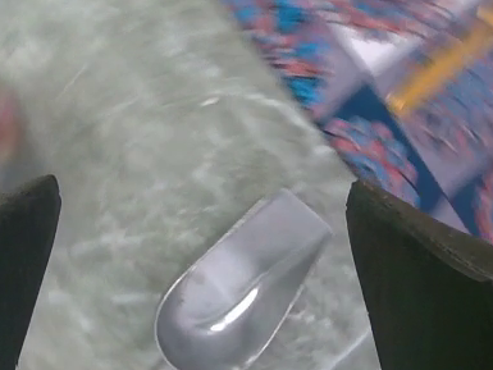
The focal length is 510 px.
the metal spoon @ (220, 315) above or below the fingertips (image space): below
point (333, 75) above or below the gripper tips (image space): above
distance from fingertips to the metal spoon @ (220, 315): 25 centimeters
